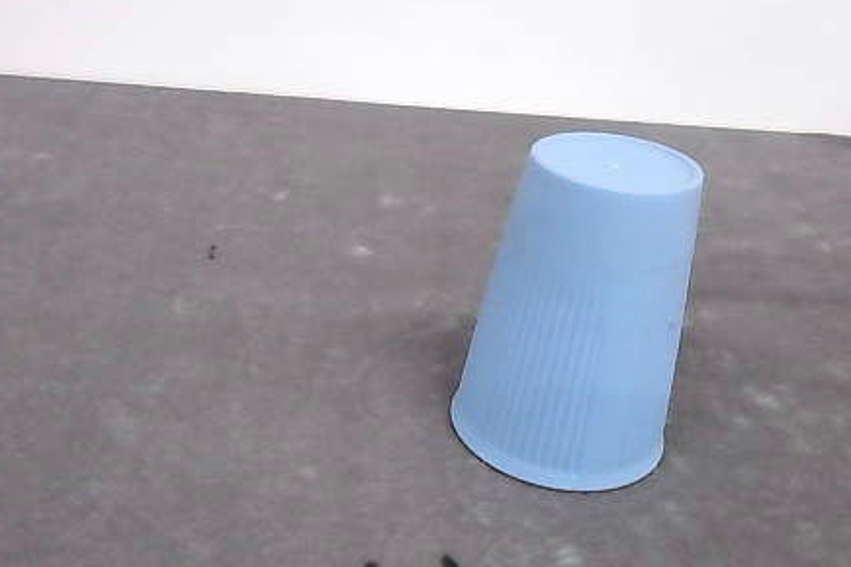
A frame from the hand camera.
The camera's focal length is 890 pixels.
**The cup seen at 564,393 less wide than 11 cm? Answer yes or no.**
yes

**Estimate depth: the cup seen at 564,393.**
31 cm or so.

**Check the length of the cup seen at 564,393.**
Roughly 12 cm at its longest.

